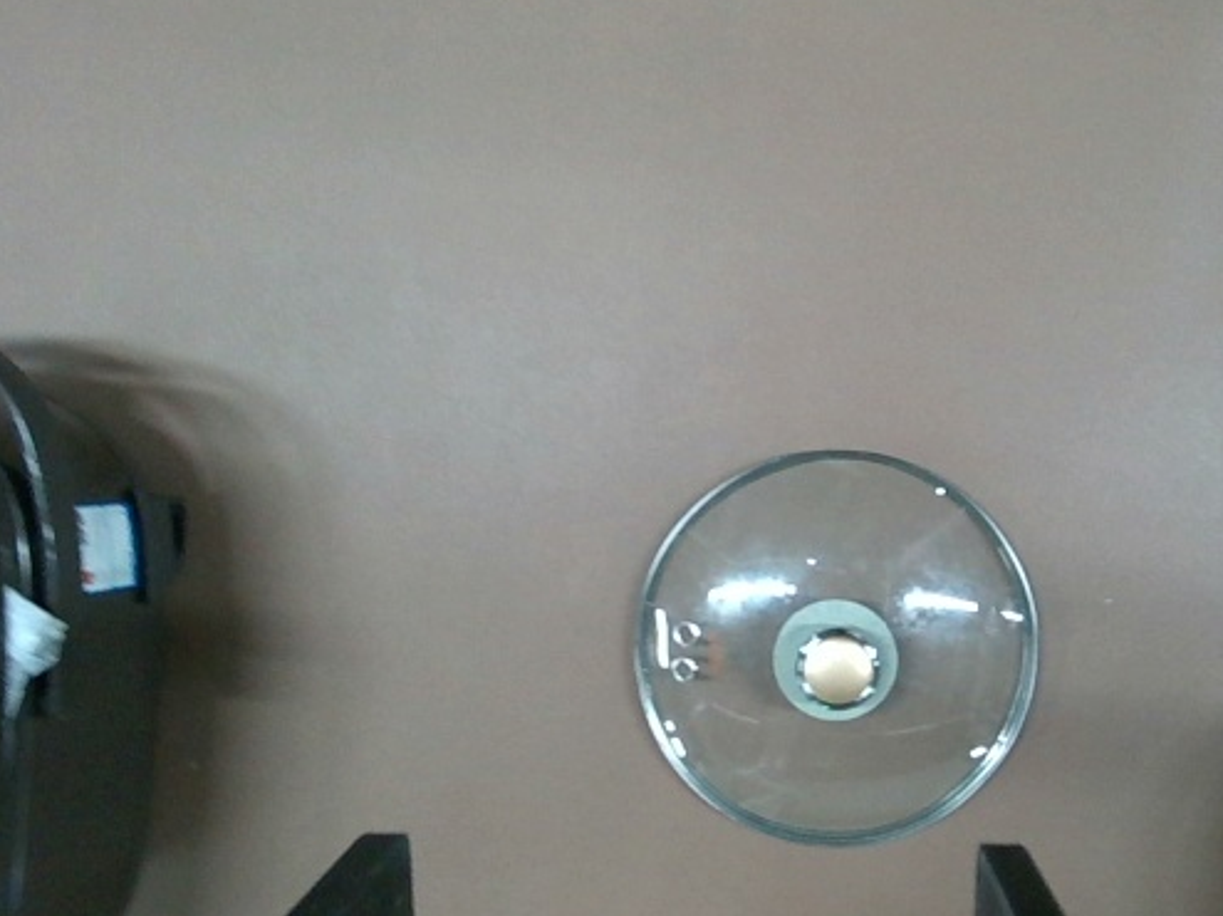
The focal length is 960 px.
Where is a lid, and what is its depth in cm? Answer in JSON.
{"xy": [840, 644], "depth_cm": 52.6}
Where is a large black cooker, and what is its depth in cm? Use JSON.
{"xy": [43, 746], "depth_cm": 45.9}
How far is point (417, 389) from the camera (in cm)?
58.1
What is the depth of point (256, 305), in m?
0.580
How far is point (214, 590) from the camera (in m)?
0.590
